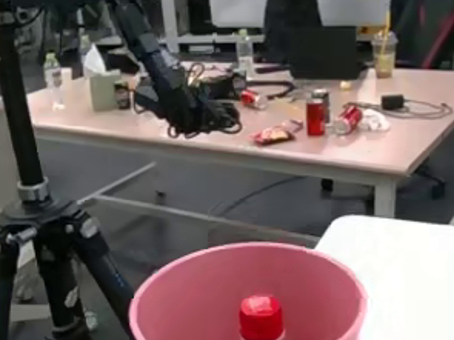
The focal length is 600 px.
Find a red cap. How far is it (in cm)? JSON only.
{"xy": [256, 317], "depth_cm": 42.3}
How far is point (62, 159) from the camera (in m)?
4.229
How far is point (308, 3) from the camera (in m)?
4.381
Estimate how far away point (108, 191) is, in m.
3.304
